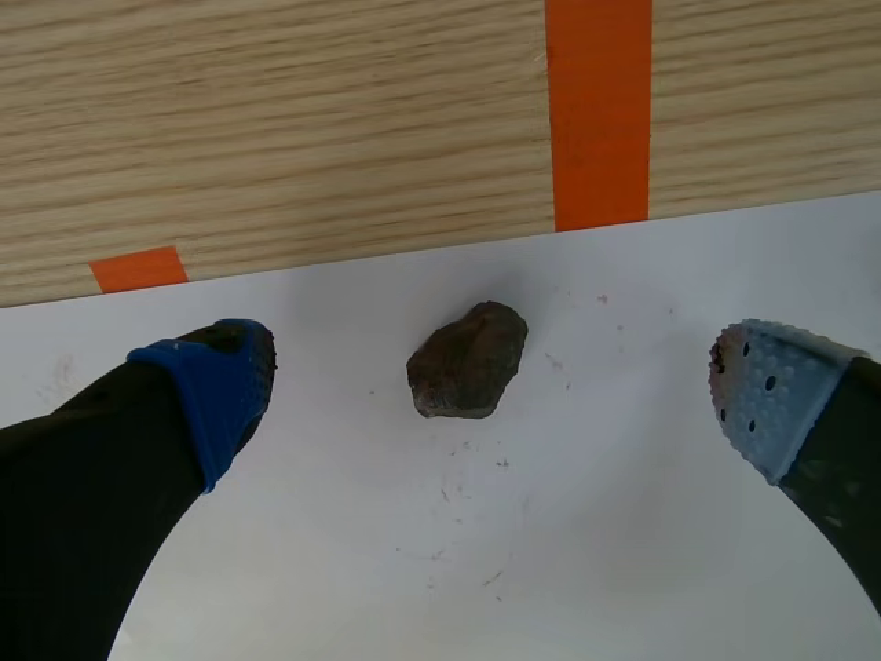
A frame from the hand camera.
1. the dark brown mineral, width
2.1 cm
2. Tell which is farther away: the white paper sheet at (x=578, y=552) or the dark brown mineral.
the white paper sheet
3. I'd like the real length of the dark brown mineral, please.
3.0 cm
